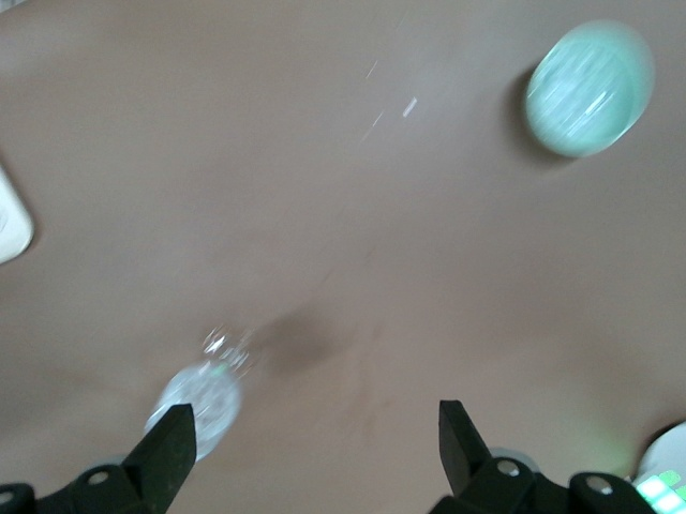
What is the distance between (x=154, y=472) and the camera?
4.60 inches

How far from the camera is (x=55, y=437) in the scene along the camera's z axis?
58.2cm

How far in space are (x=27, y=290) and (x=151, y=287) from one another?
0.543 feet

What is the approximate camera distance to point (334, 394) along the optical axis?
587 mm

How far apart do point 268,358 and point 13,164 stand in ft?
1.356

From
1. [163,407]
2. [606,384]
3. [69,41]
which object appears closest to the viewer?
[163,407]

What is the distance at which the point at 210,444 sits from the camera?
1.423ft

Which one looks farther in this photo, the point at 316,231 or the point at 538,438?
the point at 538,438

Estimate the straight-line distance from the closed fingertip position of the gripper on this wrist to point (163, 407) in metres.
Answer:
0.339

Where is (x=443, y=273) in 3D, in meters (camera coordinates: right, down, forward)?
(0.133, 0.020, 0.566)

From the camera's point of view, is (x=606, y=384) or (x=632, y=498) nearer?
(x=632, y=498)

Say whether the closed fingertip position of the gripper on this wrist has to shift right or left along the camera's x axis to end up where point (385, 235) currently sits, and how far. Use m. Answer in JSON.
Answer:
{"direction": "right", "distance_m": 0.064}

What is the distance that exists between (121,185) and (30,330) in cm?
23.7

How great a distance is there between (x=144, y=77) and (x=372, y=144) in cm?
30.0

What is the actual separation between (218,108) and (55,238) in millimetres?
275

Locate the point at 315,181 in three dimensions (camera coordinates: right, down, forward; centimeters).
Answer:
(-3.9, -10.1, 54.3)

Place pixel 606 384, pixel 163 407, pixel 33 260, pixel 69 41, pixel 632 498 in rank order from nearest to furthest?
1. pixel 632 498
2. pixel 163 407
3. pixel 69 41
4. pixel 33 260
5. pixel 606 384

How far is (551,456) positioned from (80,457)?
686mm

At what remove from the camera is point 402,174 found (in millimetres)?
545

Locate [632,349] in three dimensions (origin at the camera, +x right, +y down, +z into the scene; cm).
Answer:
(41.3, 13.1, 59.0)

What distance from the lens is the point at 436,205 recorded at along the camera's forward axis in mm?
552

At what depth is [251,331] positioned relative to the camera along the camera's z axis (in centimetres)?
56.9

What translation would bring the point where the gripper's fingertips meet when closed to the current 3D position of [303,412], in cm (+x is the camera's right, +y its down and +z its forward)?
(-4.8, 16.0, 42.6)

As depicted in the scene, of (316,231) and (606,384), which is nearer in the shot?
(316,231)

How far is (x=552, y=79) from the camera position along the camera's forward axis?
509mm

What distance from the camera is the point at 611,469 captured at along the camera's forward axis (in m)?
0.617

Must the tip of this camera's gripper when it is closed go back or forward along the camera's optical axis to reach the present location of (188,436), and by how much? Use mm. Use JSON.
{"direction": "back", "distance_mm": 21}
